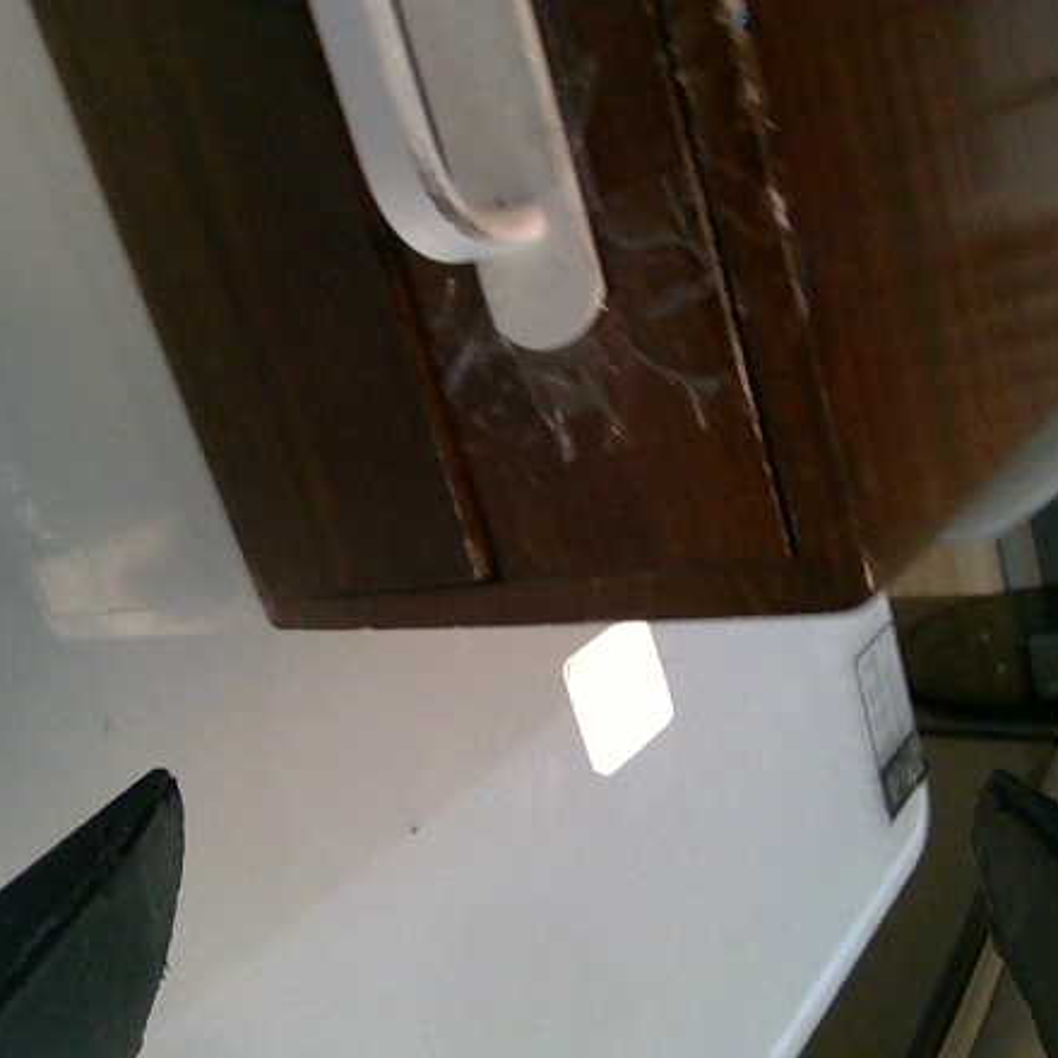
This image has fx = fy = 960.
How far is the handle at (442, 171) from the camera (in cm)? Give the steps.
Real size ≈ 3.8 cm
Endpoints: (371, 191), (563, 138)
Size in pixels = √((563 - 371)² + (191 - 138)²) = 199 px
Depth = focal length · real size / size in pixels = 960 · 3.8 / 199 = 18.3 cm
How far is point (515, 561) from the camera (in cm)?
23.4
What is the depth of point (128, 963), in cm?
8.7
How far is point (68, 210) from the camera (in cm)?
29.0
